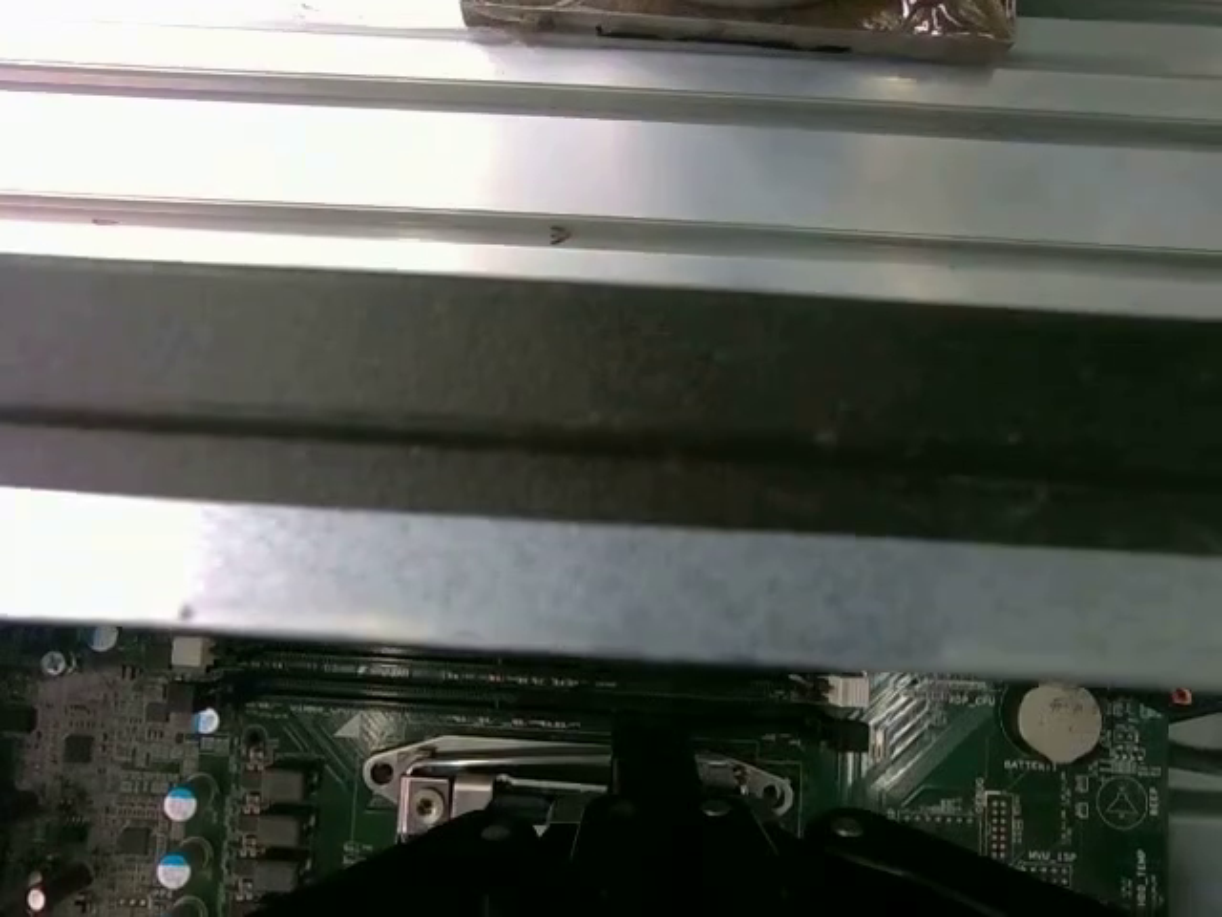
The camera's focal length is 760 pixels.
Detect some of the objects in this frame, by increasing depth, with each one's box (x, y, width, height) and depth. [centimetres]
green computer motherboard: [0, 629, 1169, 288], 18.0 cm
silver aluminum rail: [0, 0, 1222, 686], 22.1 cm

